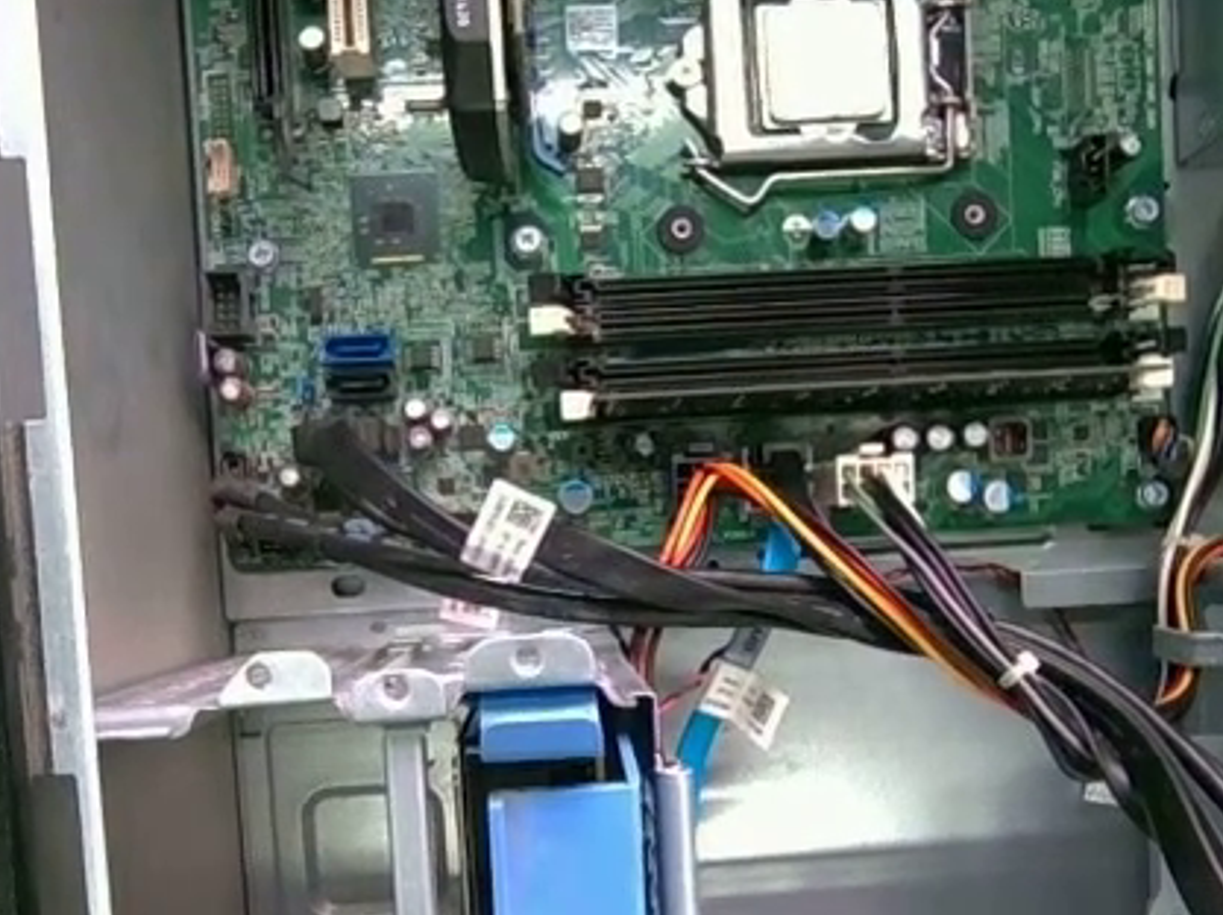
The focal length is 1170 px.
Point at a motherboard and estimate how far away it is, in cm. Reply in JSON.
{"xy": [596, 203], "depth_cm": 29.1}
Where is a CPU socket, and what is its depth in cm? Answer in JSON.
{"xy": [810, 71], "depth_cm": 28.7}
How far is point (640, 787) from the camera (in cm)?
16.8
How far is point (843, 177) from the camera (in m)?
0.29
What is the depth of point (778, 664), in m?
0.32
